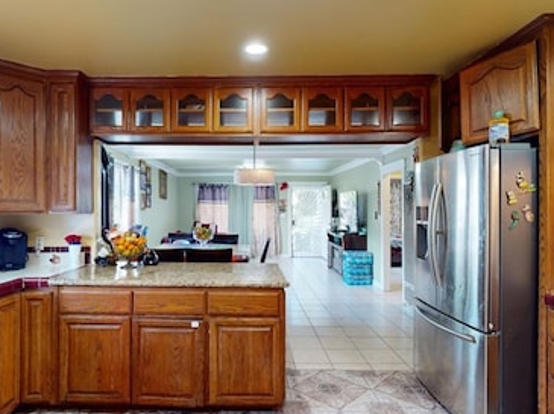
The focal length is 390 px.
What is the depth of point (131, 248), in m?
2.967
